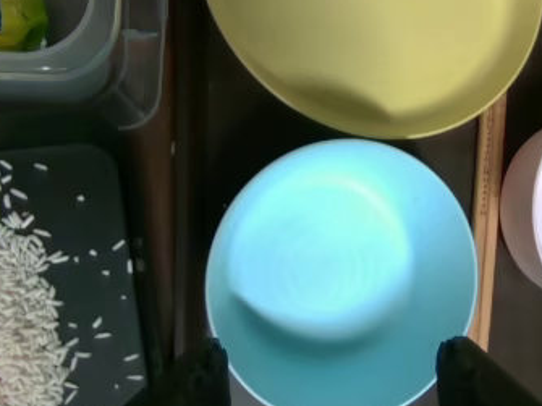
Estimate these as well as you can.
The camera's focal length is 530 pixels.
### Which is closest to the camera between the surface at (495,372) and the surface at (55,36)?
surface at (495,372)

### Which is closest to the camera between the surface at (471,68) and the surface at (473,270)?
surface at (473,270)

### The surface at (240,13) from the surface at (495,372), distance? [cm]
21.5

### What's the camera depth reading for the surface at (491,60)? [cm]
26.8

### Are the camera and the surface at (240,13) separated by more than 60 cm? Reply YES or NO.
NO.

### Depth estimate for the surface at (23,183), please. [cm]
24.1

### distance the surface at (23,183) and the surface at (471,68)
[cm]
22.6

